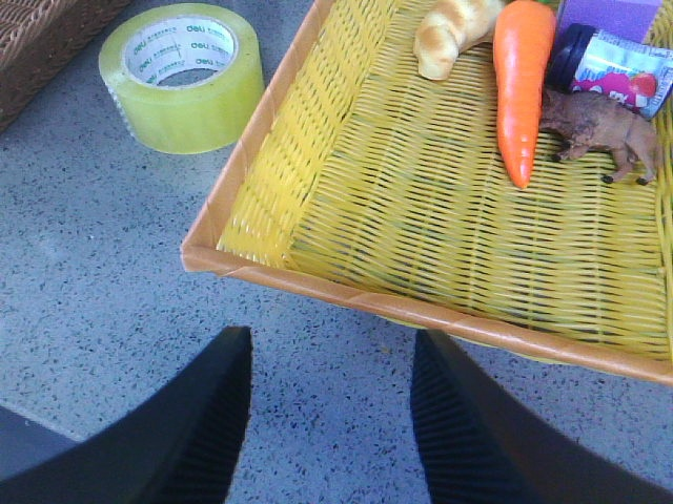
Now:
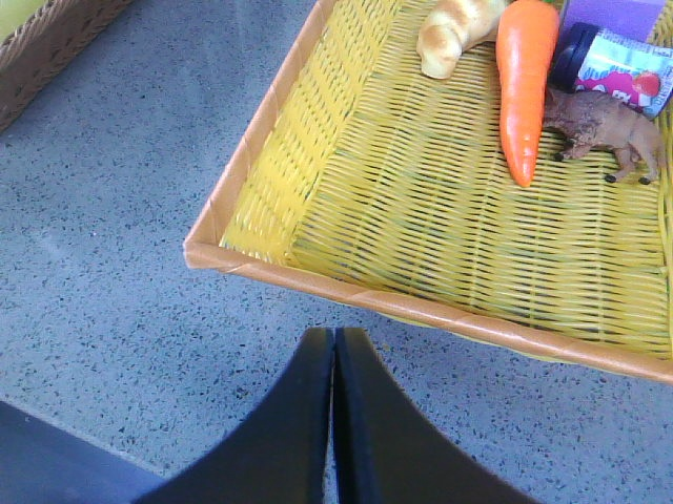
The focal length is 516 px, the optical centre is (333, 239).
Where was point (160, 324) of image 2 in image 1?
[158, 328]
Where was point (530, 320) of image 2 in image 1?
[528, 322]
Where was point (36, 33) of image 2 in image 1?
[32, 36]
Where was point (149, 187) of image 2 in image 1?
[147, 190]
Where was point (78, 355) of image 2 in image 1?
[76, 359]
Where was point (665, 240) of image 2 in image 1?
[663, 241]
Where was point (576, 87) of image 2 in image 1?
[573, 88]
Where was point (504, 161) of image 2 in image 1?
[501, 162]
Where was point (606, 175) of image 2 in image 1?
[603, 176]
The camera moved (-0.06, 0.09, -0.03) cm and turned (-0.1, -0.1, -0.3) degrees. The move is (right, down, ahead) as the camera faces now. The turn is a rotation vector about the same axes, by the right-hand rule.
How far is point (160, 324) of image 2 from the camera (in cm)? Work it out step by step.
Same point in image 1: (158, 328)
Lens distortion: small
With the camera's turn undone = (158, 328) rotated by (0.1, 0.1, 0.3) degrees = (159, 326)
Parallax in y = 326 - 324 = 2 px, too small to triangulate
Depth by eye ≈ 30.6 cm
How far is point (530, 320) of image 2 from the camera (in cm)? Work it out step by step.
Same point in image 1: (528, 322)
Lens distortion: small
With the camera's turn undone = (528, 322) rotated by (0.1, 0.1, 0.3) degrees = (529, 322)
Parallax in y = 322 - 320 = 2 px, too small to triangulate
Depth by eye ≈ 28.2 cm
